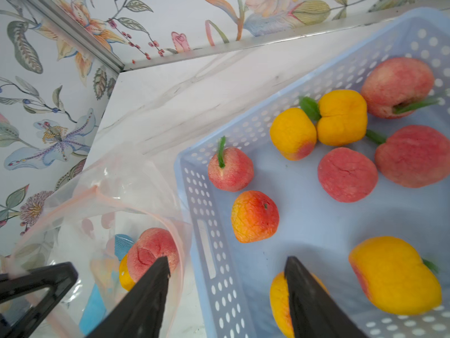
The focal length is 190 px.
- Can you say whether the basket near (189,204) must move left to come in line with the gripper, which is not moving?
- No.
- To bring the orange-red peach into line with the stationary gripper, toward which side of the picture should it be moved?
- Left.
- Determine whether a 8 inches forward translation of the gripper leaves the fingertips short of the point level with the orange-red peach.
- No.
